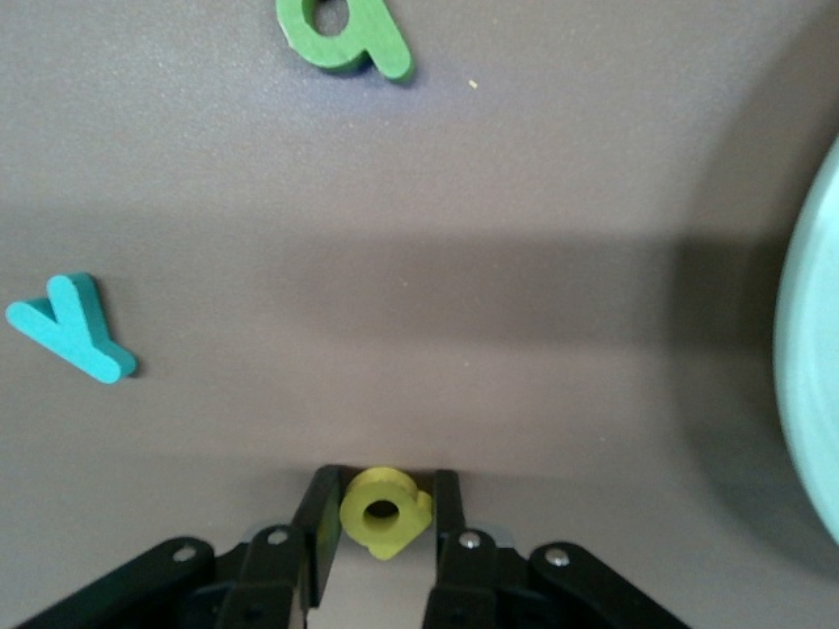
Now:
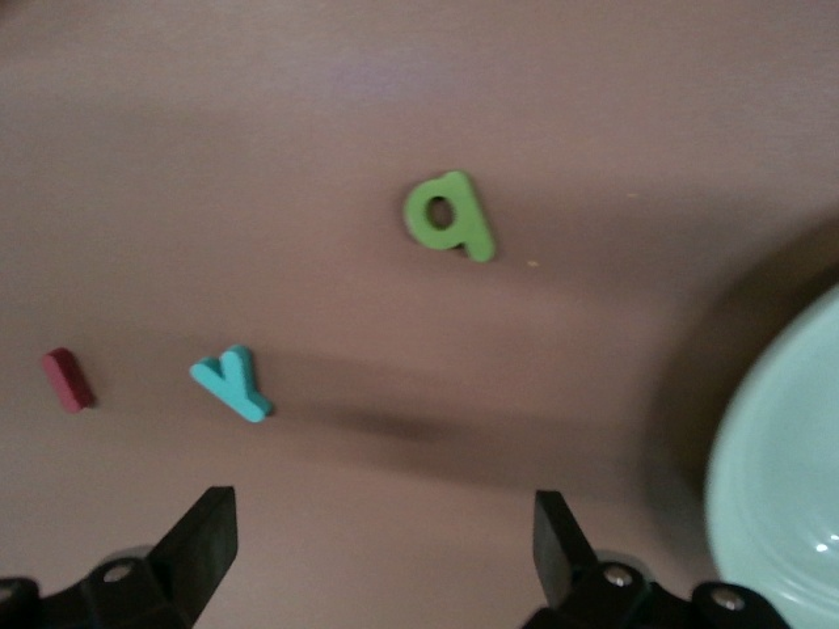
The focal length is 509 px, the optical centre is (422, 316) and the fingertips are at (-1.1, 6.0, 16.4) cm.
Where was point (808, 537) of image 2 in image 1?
out of view
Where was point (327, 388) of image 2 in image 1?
[210, 321]
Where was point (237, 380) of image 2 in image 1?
[76, 321]
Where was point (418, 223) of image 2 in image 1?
[299, 27]
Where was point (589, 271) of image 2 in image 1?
[555, 84]
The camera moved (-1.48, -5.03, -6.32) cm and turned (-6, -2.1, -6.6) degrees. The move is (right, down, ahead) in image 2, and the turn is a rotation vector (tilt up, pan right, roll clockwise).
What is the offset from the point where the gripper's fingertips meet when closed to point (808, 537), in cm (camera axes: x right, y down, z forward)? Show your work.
Match in image 1: out of view, so can't triangulate
Depth ~ 20.0 cm
Right of the camera ~ 15.3 cm
Down from the camera ~ 8.8 cm
From the fingertips = (right, down, depth) - fingertips = (15.3, 8.8, 20.0) - (-1.1, 6.0, 16.4) = (16.4, 2.8, 3.6) cm
Between the fingers? no
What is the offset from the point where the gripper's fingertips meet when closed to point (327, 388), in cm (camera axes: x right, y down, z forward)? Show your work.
Match in image 1: (210, 321)
Lens distortion: small
With the camera's turn undone = (210, 321) rotated by (6, 2.1, 6.6) degrees = (234, 245)
Shift in y = 245 - 388 = -143 px
Pixels from centre = 245 - 316 = -71 px
Depth = (focal length * move down - pixels from centre * move ahead) / shift = (509 * (-5.03) - (-71) * (-6.32)) / (-143) = (-2560.27 - 448.72) / (-143) = -3008.99 / (-143) = 21.0 cm
Right of the camera = (x - centre x) * depth / focal length = (327 - 422) * 21.0 / 509 = -3.9 cm
Down from the camera = (y - centre y) * depth / focal length = (388 - 316) * 21.0 / 509 = 3.0 cm
From the fingertips = (right, down, depth) - fingertips = (-3.9, 3.0, 21.0) - (-1.1, 6.0, 16.4) = (-2.8, -3.0, 4.6) cm
Between the fingers? no
